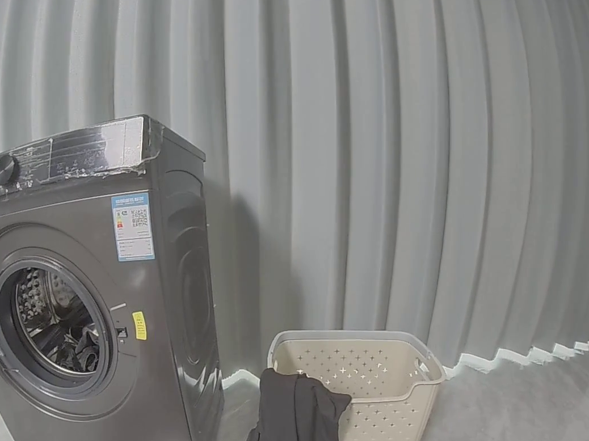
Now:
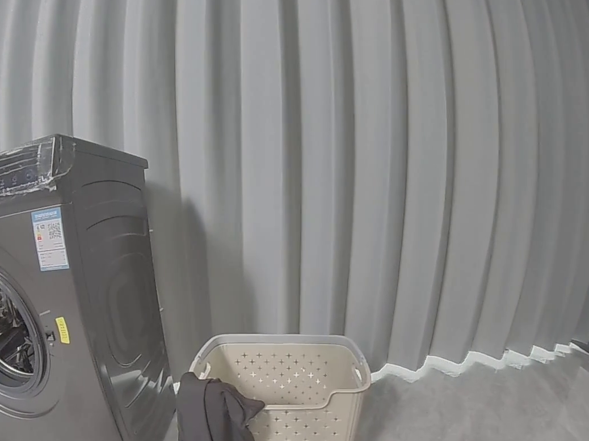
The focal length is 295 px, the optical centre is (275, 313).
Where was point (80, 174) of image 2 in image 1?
[164, 160]
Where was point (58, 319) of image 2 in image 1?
[135, 313]
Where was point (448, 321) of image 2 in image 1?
[481, 319]
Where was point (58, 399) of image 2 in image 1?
[123, 400]
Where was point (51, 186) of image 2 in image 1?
[140, 170]
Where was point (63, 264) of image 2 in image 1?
[147, 255]
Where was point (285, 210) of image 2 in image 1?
[337, 209]
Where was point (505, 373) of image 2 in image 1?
[531, 369]
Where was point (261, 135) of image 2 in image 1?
[314, 134]
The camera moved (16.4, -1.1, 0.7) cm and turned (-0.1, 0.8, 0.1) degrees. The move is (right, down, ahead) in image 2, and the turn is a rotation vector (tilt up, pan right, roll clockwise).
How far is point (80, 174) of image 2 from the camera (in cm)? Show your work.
In image 1: (164, 160)
Lens distortion: too large to triangulate
Depth by eye ≈ 46.8 cm
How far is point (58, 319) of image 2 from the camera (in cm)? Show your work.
In image 1: (135, 313)
Lens distortion: too large to triangulate
Depth by eye ≈ 50.4 cm
